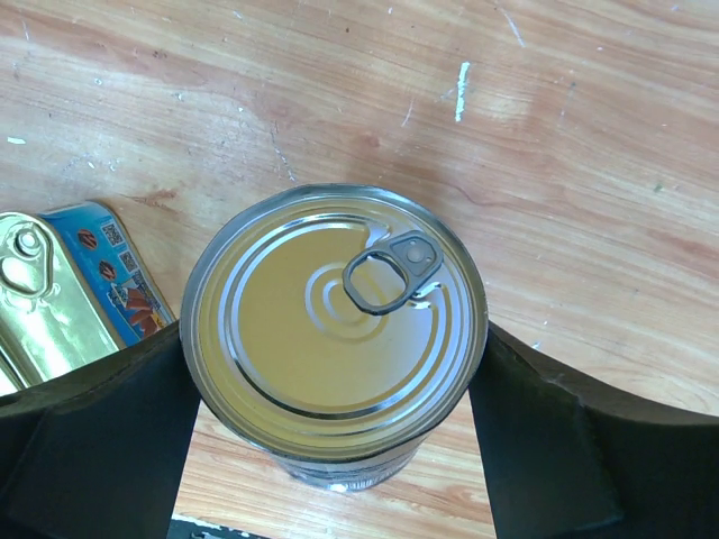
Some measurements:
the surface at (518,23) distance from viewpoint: 19.3 cm
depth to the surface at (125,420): 9.2 cm
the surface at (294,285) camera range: 12.3 cm
